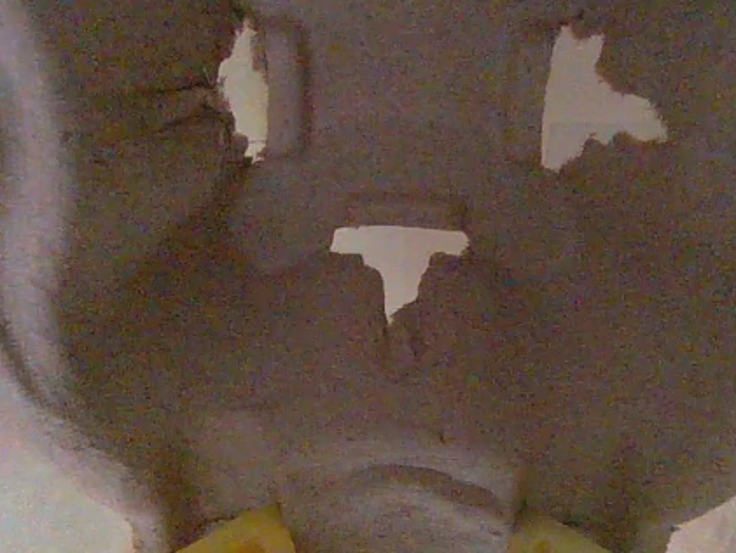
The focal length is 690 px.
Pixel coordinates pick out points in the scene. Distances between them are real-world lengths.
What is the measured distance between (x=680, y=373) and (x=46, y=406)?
0.250 feet

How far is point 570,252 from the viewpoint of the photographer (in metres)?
0.10

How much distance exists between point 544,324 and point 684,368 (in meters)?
0.02

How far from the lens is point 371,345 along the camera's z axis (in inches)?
3.72

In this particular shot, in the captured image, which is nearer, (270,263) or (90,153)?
(90,153)

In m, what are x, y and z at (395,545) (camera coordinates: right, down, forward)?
(0.004, 0.034, 0.085)

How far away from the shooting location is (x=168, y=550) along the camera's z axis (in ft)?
0.29

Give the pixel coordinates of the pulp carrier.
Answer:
(413, 238)

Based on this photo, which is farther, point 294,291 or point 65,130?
point 294,291

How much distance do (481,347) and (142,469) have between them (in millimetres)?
47

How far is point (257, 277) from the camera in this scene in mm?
98

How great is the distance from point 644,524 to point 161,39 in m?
0.08

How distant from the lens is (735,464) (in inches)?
3.17

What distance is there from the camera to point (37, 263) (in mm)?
75

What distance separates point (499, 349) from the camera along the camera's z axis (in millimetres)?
95

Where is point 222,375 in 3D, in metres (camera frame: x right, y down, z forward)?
(-0.019, 0.013, 0.091)

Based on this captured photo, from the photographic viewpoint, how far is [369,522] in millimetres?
84
